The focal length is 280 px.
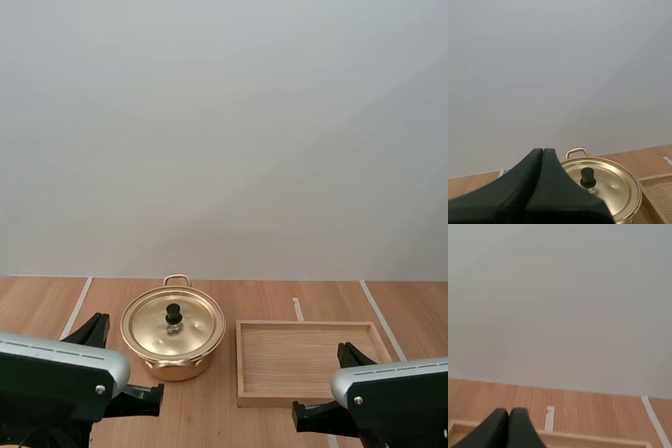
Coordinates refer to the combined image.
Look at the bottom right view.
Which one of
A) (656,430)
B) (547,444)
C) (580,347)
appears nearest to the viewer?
(547,444)

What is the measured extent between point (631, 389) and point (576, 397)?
99mm

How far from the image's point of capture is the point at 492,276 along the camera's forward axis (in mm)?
438

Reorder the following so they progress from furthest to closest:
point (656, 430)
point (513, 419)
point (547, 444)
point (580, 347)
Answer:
point (580, 347) → point (656, 430) → point (547, 444) → point (513, 419)

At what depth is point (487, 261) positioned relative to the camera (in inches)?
16.93

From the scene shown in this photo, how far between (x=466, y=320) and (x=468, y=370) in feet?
0.312

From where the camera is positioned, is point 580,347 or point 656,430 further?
point 580,347

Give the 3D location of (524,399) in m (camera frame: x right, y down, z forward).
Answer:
(-0.060, 0.106, 0.464)

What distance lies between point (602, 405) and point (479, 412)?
0.658 ft

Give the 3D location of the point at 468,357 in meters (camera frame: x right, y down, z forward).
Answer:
(-0.164, 0.038, 0.489)

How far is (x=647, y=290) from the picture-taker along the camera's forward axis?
17.27 inches

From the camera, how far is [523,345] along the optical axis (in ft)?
1.568

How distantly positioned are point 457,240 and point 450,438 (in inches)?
11.21

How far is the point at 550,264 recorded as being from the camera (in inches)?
16.89

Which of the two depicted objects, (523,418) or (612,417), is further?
(612,417)

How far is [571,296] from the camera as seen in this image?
17.54 inches

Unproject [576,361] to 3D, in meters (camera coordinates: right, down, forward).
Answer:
(0.029, 0.044, 0.485)

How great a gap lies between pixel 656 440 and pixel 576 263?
28.0 centimetres

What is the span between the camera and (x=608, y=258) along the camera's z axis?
1.391 feet

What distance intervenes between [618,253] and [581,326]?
0.407ft

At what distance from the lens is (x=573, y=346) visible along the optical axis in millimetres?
475

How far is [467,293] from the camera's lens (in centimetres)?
44.9

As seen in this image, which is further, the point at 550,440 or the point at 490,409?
the point at 490,409
